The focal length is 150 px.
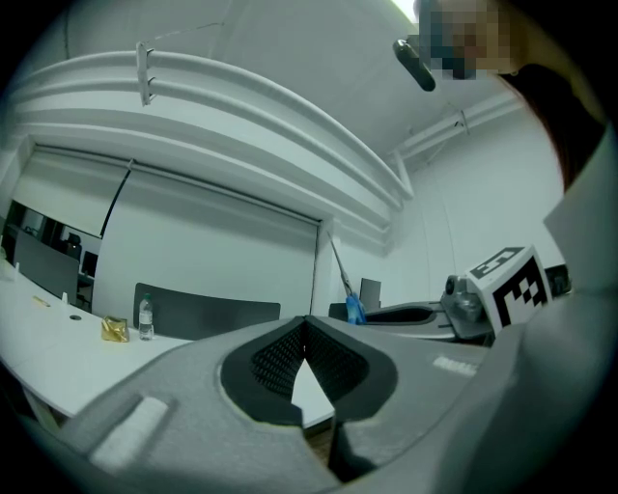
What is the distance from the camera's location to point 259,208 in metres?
1.202

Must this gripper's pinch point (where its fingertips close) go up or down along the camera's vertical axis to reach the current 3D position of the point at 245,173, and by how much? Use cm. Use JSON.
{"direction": "up", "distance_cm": 58.2}

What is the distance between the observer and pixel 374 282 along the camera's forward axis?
4.050ft

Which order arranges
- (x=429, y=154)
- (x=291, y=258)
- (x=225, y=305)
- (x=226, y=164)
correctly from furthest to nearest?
(x=429, y=154)
(x=291, y=258)
(x=226, y=164)
(x=225, y=305)

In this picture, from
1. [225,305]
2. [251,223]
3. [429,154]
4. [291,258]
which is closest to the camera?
[225,305]

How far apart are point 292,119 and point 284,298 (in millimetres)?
1852

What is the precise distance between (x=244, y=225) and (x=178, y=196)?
56.9 centimetres

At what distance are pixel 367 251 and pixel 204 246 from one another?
163.9 centimetres

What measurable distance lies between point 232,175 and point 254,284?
829 millimetres

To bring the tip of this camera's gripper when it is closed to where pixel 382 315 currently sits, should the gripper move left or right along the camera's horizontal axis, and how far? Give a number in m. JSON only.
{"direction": "right", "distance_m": 0.088}

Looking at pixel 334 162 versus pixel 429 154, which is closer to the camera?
pixel 334 162

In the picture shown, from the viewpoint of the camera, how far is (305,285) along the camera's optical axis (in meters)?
1.320

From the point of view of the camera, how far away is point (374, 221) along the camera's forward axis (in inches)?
72.75

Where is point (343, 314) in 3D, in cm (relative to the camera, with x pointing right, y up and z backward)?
(30.6, -58.4, -114.8)

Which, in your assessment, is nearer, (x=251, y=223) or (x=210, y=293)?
(x=210, y=293)

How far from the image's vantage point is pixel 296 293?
125.7 centimetres

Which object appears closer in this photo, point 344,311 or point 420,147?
point 344,311

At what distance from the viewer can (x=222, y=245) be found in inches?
38.93

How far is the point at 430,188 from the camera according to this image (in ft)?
5.296

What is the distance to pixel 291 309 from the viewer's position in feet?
3.921

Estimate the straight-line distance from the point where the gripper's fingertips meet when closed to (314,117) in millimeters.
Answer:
987

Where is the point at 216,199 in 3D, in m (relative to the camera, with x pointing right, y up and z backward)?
(-0.710, 0.364, -1.013)

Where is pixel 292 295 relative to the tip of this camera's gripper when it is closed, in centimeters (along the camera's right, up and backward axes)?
(-13.9, -38.7, -111.5)

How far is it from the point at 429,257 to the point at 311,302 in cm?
152.3

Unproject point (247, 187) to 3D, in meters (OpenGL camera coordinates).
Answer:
(-0.466, 0.454, -1.054)

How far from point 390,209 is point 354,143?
4.908 feet

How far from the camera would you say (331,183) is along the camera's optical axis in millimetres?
1304
